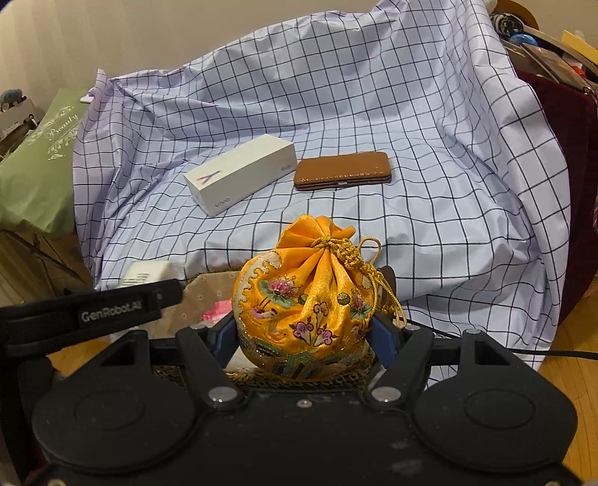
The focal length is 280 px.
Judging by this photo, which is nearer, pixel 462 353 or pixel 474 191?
pixel 462 353

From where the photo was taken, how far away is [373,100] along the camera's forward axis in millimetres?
544

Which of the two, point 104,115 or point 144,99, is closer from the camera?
point 104,115

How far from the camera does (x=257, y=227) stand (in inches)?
14.55

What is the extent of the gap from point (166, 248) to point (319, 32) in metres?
0.538

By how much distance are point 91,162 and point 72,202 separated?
0.104 m

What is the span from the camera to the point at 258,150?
1.503 ft

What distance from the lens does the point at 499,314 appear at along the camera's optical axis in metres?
0.329

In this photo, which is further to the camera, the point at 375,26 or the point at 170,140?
the point at 170,140

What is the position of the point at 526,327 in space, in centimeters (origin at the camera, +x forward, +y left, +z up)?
(30.0, -31.5, -11.7)

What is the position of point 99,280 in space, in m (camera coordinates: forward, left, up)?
(0.443, 0.413, -0.067)

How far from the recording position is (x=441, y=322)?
1.051ft

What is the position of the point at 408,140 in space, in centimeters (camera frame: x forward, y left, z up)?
(48.3, -19.3, 20.1)

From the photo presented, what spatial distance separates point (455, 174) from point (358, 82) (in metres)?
0.331

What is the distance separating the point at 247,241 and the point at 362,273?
0.254 meters

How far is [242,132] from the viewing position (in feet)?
2.054

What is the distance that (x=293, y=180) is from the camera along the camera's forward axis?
43.1 cm

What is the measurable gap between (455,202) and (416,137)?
21.4cm

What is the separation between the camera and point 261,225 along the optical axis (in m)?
0.370

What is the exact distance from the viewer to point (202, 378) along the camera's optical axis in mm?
61

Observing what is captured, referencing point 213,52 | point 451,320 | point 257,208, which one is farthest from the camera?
point 213,52

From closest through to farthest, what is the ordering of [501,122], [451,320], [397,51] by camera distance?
[501,122]
[451,320]
[397,51]

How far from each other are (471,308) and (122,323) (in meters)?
0.390
